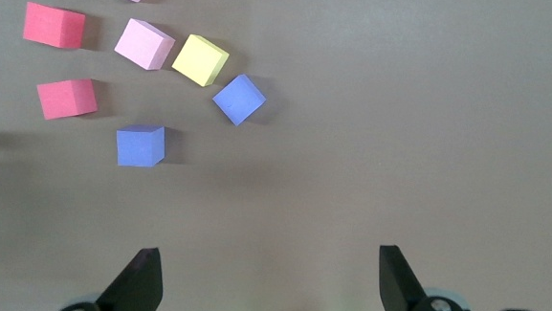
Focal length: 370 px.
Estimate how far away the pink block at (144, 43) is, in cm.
60.7
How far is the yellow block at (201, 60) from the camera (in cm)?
59.9
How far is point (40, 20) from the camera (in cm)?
59.0
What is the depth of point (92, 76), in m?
0.665
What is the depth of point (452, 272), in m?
0.706
